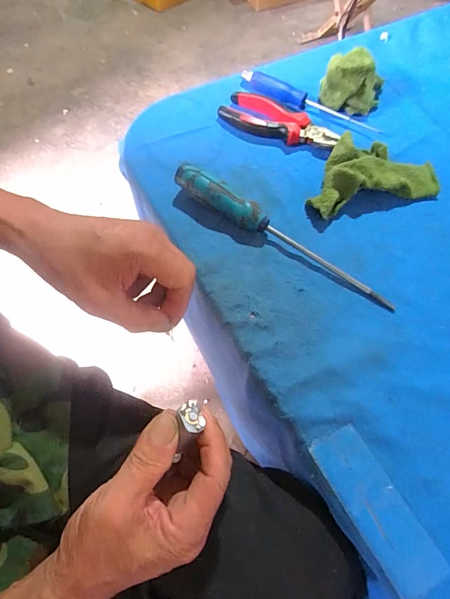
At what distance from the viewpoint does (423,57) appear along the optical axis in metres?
0.530

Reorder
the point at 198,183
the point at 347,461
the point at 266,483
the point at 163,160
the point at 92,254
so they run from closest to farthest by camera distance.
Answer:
the point at 92,254
the point at 347,461
the point at 266,483
the point at 198,183
the point at 163,160

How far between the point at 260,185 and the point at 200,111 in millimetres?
139

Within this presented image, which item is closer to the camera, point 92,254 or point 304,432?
point 92,254

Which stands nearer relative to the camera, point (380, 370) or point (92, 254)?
point (92, 254)

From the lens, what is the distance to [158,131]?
1.448 feet

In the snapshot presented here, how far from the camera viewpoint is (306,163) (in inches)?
16.79

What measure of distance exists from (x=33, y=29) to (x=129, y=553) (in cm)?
210.2

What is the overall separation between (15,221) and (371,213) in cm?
33.9

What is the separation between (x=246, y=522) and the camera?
28.2 cm

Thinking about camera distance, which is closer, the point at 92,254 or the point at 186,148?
the point at 92,254

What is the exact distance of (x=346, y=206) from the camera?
39.4cm

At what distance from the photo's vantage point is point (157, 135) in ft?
1.436

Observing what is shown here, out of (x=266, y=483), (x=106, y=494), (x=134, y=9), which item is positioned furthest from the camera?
(x=134, y=9)

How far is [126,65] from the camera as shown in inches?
59.09

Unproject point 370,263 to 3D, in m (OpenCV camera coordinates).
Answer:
(0.147, -0.037, 0.370)

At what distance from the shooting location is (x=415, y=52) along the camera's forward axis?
0.538 meters

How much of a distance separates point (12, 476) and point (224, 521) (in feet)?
0.554

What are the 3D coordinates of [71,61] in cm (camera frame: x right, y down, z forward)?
(-64.4, -100.0, 153.3)

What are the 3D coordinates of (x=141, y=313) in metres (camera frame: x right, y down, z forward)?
(-0.065, 0.011, 0.284)

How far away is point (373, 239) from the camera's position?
38.1 centimetres

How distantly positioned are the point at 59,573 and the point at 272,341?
0.217 m

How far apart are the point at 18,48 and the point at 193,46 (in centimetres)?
73.2
